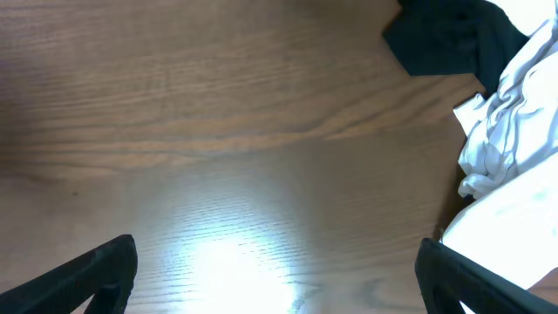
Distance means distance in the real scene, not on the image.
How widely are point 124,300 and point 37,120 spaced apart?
0.341m

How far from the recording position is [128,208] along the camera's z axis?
33.7 centimetres

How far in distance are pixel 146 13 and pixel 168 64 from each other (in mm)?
62

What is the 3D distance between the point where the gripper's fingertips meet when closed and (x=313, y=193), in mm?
250

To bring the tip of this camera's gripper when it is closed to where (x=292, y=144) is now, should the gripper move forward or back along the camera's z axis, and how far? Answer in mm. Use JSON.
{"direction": "forward", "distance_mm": 241}

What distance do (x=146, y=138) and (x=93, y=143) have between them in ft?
0.203

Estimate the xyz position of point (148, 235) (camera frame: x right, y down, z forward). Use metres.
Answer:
(-0.154, 0.096, 0.340)

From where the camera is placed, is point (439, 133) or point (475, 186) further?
point (439, 133)

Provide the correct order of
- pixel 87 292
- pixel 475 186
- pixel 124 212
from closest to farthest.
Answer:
pixel 87 292, pixel 475 186, pixel 124 212

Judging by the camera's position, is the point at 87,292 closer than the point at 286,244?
Yes

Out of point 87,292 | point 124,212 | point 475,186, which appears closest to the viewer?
point 87,292

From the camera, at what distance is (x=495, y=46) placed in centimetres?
30.3

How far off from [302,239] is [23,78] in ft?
1.231

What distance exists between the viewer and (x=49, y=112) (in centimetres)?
32.6

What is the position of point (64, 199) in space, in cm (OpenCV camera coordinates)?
(-25.2, 5.2, 33.4)

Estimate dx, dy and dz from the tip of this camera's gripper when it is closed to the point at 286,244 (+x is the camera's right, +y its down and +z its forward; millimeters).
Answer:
(12, 74, 250)

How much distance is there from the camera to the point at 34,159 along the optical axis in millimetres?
329

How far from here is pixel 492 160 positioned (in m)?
0.309

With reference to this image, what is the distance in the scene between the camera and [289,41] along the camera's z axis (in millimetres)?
326

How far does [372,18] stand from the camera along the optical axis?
0.326 metres

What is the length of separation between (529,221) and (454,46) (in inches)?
7.97

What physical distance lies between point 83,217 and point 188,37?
0.247 m

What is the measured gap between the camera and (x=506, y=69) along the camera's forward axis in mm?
299

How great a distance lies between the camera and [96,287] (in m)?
0.076

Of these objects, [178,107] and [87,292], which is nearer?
[87,292]

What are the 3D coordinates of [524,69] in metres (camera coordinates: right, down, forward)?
(0.257, -0.090, 0.291)

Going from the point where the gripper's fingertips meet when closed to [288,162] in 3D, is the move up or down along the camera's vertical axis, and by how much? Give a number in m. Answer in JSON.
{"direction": "up", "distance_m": 0.027}
